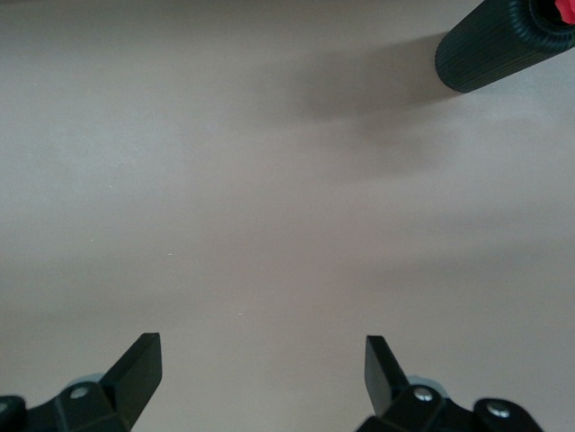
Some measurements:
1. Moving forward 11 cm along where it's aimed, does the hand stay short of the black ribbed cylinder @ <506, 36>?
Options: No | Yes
Yes
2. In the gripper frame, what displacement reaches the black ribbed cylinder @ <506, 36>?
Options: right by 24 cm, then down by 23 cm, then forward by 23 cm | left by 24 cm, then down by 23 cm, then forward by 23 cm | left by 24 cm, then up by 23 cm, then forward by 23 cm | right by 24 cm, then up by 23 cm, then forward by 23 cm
right by 24 cm, then up by 23 cm, then forward by 23 cm
